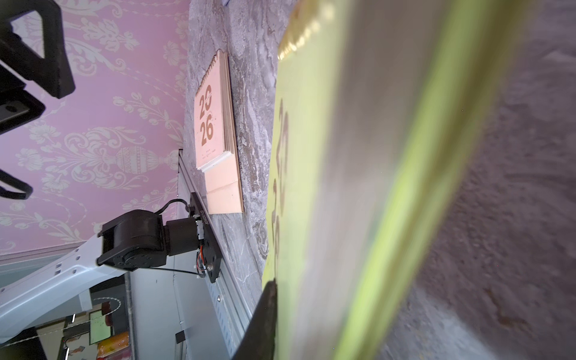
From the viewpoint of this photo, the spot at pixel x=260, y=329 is 68 mm away.
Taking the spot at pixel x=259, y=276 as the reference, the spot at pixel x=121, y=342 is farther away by 704 mm.
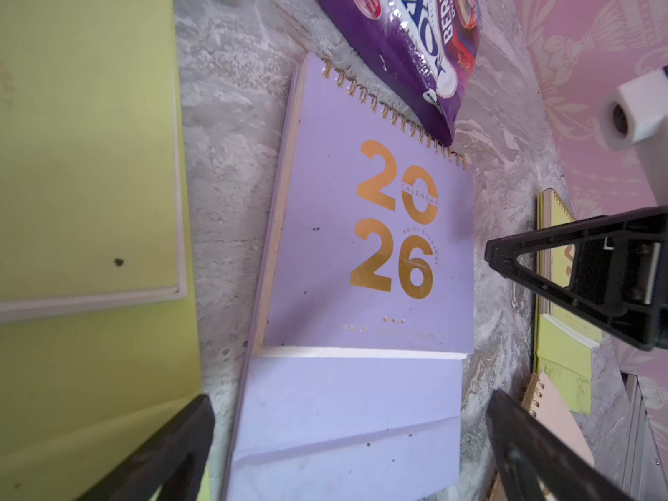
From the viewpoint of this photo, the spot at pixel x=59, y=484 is 89 mm away.
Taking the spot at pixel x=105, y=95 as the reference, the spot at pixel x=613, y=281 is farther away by 43 mm.
